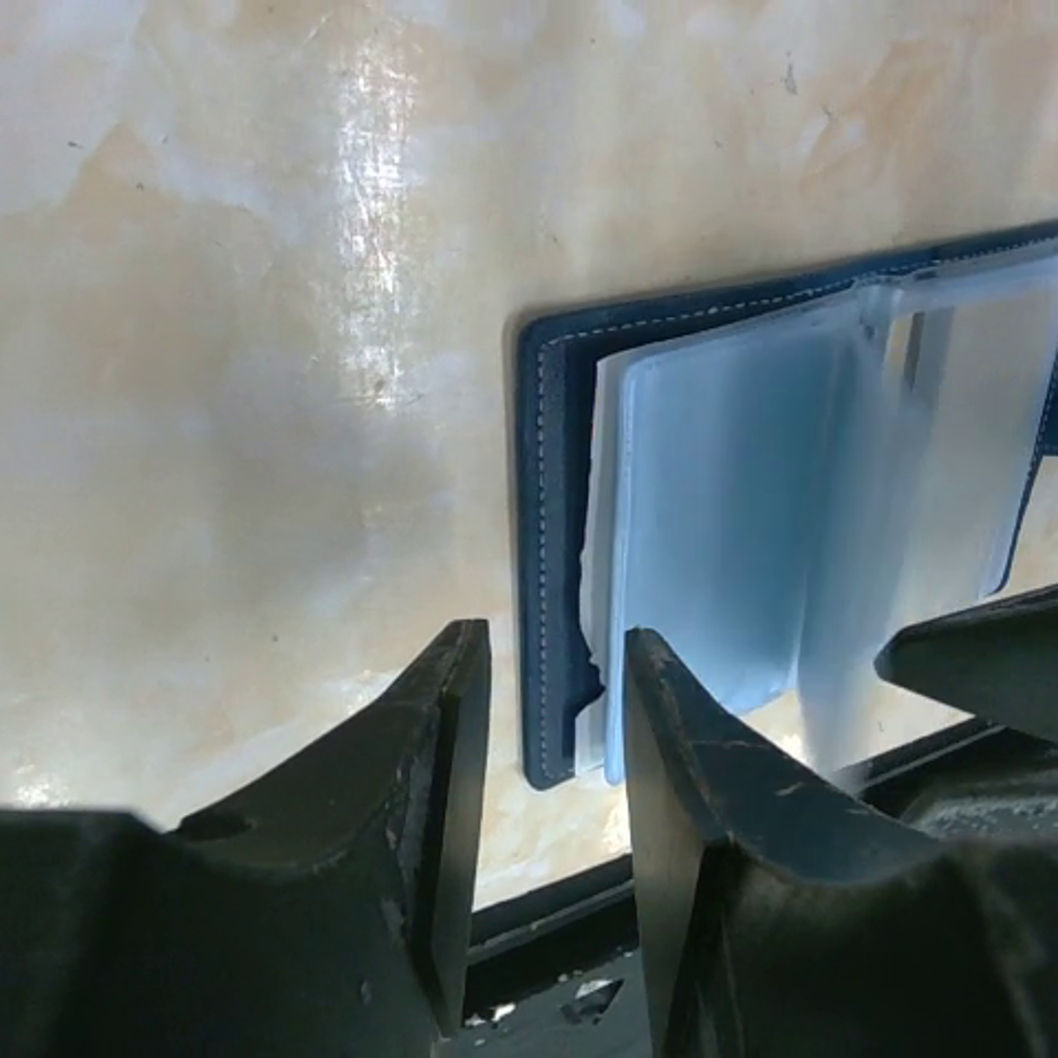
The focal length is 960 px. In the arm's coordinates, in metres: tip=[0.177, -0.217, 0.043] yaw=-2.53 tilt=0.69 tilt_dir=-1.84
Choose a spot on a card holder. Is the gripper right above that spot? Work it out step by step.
Card holder: pixel (737, 446)
Where the gripper would land: (457, 572)
Gap right in the picture: about 0.058 m
Gap up in the picture: about 0.015 m
Picture right, in the arm's axes = (cos(yaw), sin(yaw)) = (cos(-2.53), sin(-2.53)) = (-0.819, -0.574)
Picture up, in the arm's axes = (-sin(yaw), cos(yaw)) = (0.574, -0.819)
Move = gap right * picture right + gap up * picture up = 0.058 * (-0.819, -0.574) + 0.015 * (0.574, -0.819) = (-0.039, -0.046) m
Target = tip + move = (0.177, -0.217) + (-0.039, -0.046) = (0.138, -0.263) m
Distance to move = sqrt((-0.039)^2 + (-0.046)^2) = 0.060 m
Lined up (within 0.02 m)? 0.060 >= 0.02, so no
